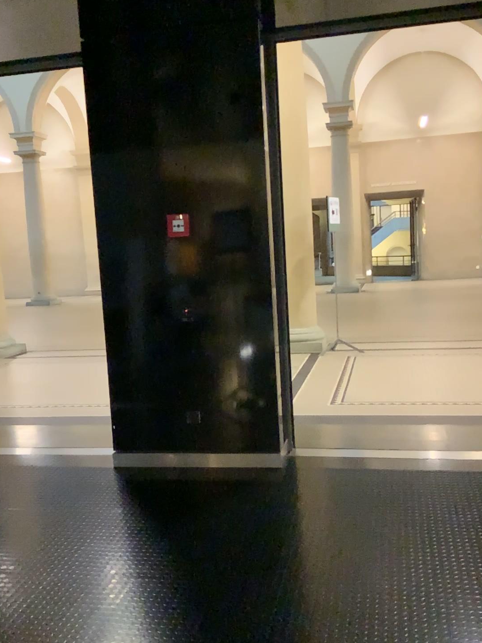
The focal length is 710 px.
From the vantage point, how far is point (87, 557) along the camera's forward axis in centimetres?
323

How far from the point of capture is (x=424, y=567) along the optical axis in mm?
2947

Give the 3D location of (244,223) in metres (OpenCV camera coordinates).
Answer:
(0.02, -0.57, 4.11)

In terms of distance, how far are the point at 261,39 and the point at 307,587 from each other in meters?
2.87

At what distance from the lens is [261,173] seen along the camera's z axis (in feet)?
13.2

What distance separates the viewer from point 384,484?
387 centimetres

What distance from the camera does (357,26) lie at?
412 centimetres

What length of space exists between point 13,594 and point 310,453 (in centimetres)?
226

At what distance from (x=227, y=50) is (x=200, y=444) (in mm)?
2407

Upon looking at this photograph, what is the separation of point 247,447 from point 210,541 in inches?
48.2

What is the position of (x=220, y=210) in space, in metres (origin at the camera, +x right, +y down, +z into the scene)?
(-0.12, -0.65, 4.13)

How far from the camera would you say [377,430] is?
15.9 ft

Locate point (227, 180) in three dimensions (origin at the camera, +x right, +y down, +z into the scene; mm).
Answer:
(-78, -813, 4074)

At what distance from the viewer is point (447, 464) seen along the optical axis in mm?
4350

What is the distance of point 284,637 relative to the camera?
8.37 feet

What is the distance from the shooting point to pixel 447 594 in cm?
274
